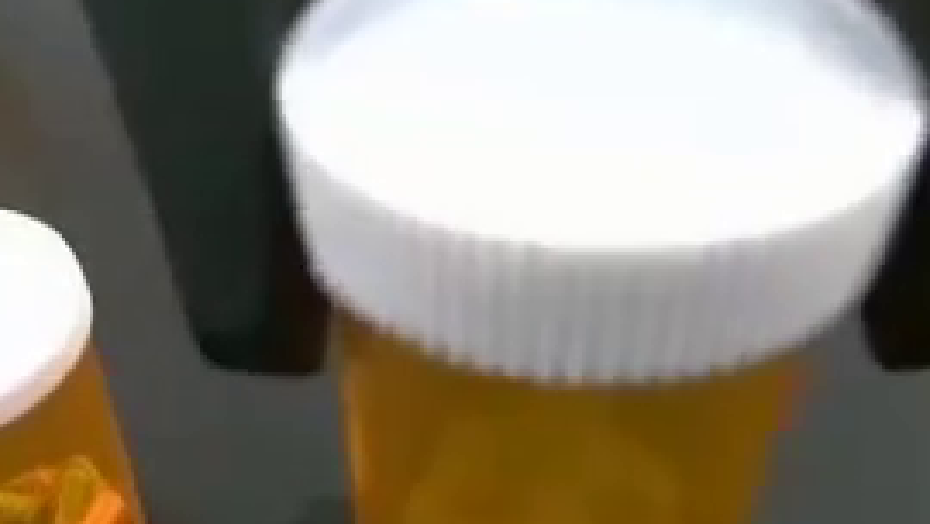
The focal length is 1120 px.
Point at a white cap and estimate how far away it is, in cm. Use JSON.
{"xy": [607, 115], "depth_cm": 4.7}
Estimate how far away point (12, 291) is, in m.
0.170
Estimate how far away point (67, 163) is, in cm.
29.5
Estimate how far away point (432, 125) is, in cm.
4.7
